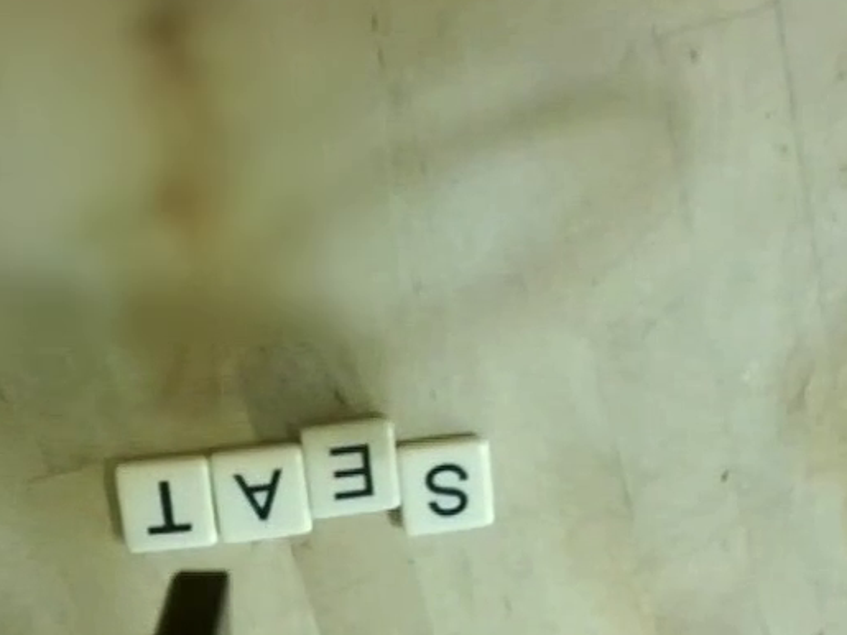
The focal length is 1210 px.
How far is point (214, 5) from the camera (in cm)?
21.7
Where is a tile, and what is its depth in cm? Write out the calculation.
Position in the image: (257, 474)
Endpoints: (215, 499), (306, 487)
Span in pixels = √((306 − 215)² + (499 − 487)²) = 92 px
True span ≈ 1.9 cm
Distance = focal length × true span ÷ span in pixels = 1210 × 1.9 ÷ 92 = 25.0 cm
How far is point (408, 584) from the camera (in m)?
0.26
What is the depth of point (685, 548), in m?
0.26
